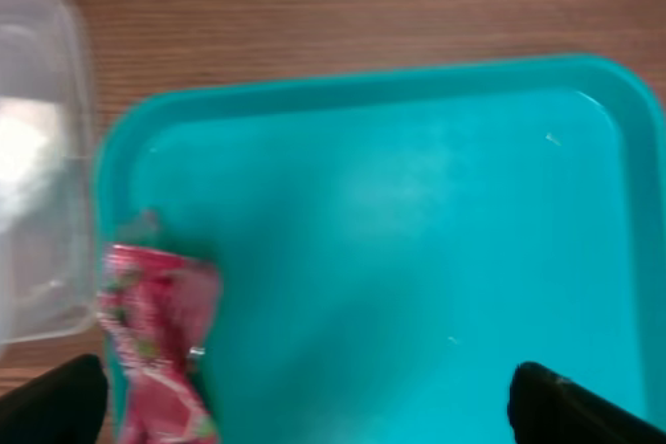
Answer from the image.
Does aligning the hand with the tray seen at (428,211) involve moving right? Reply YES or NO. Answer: YES.
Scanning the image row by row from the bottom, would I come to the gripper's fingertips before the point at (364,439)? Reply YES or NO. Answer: NO.
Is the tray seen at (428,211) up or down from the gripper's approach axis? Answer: Down.
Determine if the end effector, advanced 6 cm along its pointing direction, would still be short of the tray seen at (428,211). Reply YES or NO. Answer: YES.
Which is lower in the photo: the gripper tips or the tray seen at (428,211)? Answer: The gripper tips.
